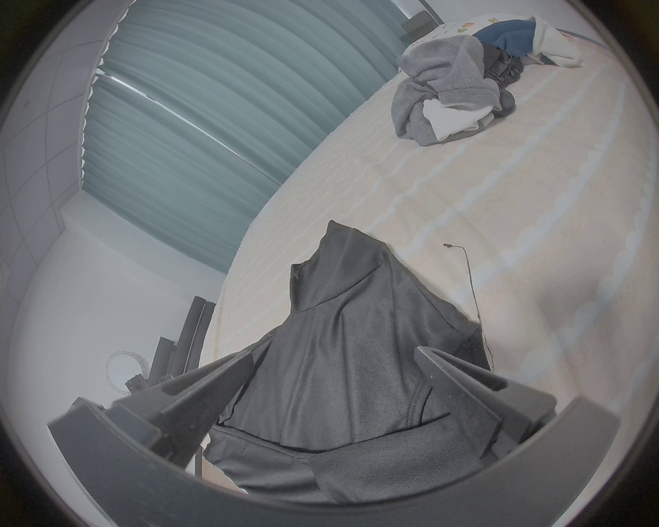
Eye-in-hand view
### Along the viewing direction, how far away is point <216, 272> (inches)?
93 inches

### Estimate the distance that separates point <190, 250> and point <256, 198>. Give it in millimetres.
1334 millimetres

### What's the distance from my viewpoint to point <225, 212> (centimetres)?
168 centimetres

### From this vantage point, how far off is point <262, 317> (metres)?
0.39 metres

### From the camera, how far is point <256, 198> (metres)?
1.58 metres

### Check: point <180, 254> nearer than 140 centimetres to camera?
no

